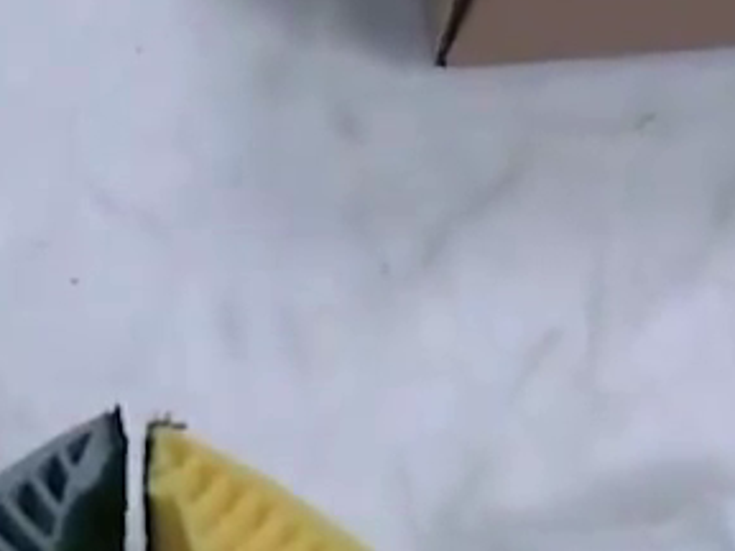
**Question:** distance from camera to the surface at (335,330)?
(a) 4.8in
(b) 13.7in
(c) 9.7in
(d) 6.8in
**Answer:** d

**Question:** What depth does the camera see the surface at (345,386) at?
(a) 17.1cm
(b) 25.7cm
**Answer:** a

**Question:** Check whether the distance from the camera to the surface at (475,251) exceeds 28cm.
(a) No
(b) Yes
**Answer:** a

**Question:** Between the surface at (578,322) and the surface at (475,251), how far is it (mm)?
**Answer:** 18mm

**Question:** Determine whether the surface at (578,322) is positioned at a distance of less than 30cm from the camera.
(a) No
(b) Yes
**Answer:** b

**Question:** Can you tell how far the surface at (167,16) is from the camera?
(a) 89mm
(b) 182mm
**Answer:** b

